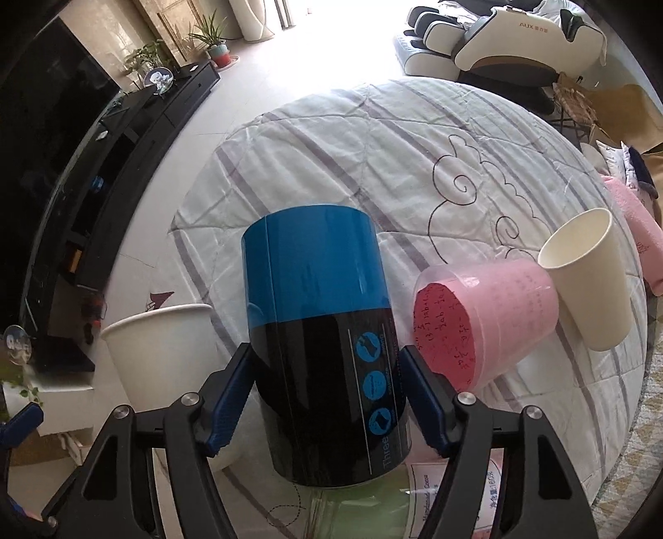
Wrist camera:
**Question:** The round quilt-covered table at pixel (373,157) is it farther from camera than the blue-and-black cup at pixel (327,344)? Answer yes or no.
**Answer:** Yes

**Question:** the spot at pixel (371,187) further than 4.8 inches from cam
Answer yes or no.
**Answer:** Yes

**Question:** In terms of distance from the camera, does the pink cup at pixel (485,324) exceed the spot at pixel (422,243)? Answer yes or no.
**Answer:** No

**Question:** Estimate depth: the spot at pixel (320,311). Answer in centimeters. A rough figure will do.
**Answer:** 9 centimeters

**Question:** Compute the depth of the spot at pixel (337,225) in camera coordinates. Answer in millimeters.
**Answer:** 98 millimeters

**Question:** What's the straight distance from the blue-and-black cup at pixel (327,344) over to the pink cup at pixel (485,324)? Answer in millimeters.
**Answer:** 63 millimeters

